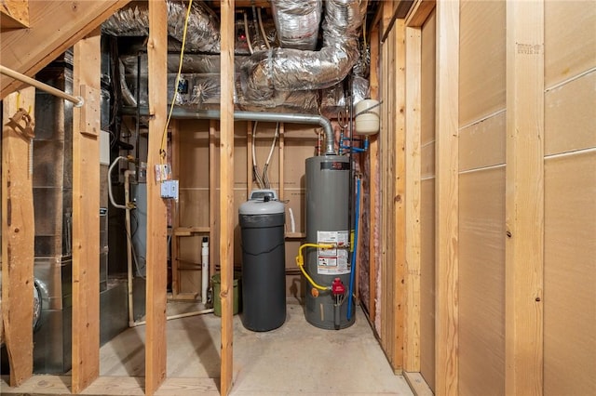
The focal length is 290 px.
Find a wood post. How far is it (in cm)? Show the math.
Location: (399, 200)
Opposite edges: (399, 370), (401, 19)
Size in the image = √((401 - 399)² + (370 - 19)²) = 351 px
True size ≈ 222.0 cm
Distance from the camera = focal length × true size / size in the image = 290 × 222.0 / 351 = 183.4 cm
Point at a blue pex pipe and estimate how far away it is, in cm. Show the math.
Location: (353, 254)
Opposite edges: (349, 319), (358, 178)
Size in the image = √((358 - 349)² + (319 - 178)²) = 141 px
True size ≈ 124.4 cm
Distance from the camera = focal length × true size / size in the image = 290 × 124.4 / 141 = 255.9 cm
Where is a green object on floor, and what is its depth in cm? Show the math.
Location: (218, 290)
Opposite edges: (221, 315), (234, 272)
Size in the image = √((234 - 221)² + (315 - 272)²) = 45 px
True size ≈ 40.7 cm
Distance from the camera = focal length × true size / size in the image = 290 × 40.7 / 45 = 262.3 cm
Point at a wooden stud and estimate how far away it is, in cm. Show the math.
Location: (86, 213)
Opposite edges: (80, 391), (88, 37)
Size in the image = √((88 - 80)² + (391 - 37)²) = 354 px
True size ≈ 205.5 cm
Distance from the camera = focal length × true size / size in the image = 290 × 205.5 / 354 = 168.3 cm
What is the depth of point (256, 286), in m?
2.403
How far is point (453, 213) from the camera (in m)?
1.437
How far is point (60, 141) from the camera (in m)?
1.930
